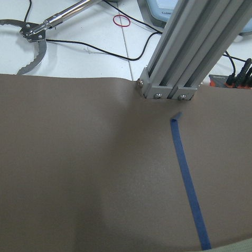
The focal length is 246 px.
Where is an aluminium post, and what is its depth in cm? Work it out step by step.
Position in the image: (186, 52)
Edges: (168, 22), (219, 59)
Apparent size = √((219 − 168)² + (59 − 22)²) = 63 px
True size ≈ 6.9 cm
Depth = focal length × true size ÷ apparent size = 246 × 6.9 ÷ 63 = 26.9 cm
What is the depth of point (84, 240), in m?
0.212
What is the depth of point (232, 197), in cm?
26.2
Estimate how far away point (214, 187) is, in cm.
26.4
